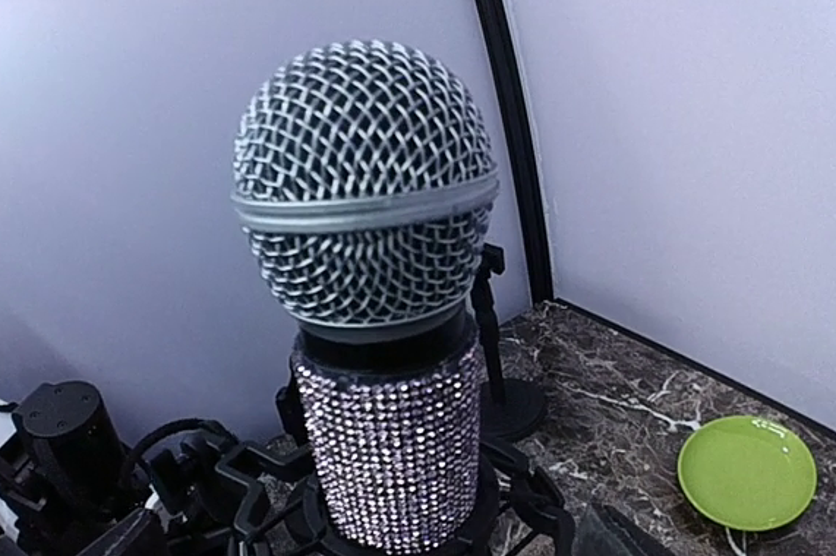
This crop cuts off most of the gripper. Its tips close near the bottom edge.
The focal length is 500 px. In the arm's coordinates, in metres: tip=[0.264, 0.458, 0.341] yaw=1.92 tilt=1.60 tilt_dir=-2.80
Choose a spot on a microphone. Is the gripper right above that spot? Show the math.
Microphone: at (366, 183)
Going straight down, the gripper lands: below the picture
Offset right in the picture: about 0.014 m
Offset up in the picture: about 0.018 m
Picture right, in the arm's axes = (cos(yaw), sin(yaw)) = (cos(1.92), sin(1.92)) = (-0.342, 0.940)
Picture up, in the arm's axes = (-sin(yaw), cos(yaw)) = (-0.940, -0.342)
Move = offset right * picture right + offset up * picture up = 0.014 * (-0.342, 0.940) + 0.018 * (-0.940, -0.342) = (-0.022, 0.007) m
New position = tip + move = (0.264, 0.458) + (-0.022, 0.007) = (0.242, 0.465) m
Distance to move = sqrt((-0.022)^2 + 0.007^2) = 0.023 m
Lined up (within 0.02 m)? 0.023 >= 0.02, so no
